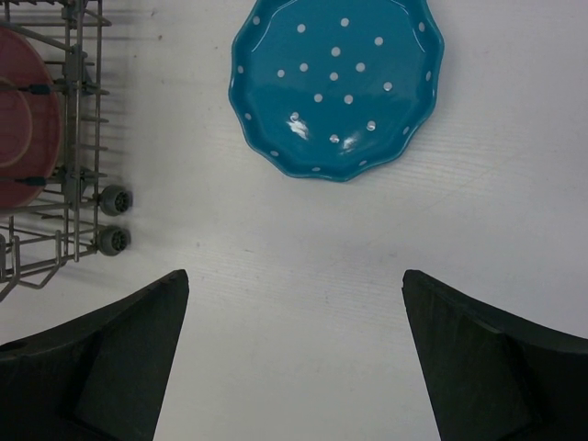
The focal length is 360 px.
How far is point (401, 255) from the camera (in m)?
0.342
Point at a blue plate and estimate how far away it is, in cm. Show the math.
Pixel: (333, 89)
Edge pixels: (230, 90), (435, 90)
Size in the image = 435 - 230 = 205 px
True size ≈ 18.8 cm
Depth = focal length * true size / size in the image = 360 * 18.8 / 205 = 33.0 cm
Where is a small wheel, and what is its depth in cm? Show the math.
Pixel: (113, 238)
Edge pixels: (97, 241), (130, 241)
Size in the image = 130 - 97 = 33 px
True size ≈ 3.6 cm
Depth = focal length * true size / size in the image = 360 * 3.6 / 33 = 39.3 cm
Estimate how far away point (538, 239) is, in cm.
30.8
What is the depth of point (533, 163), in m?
0.303
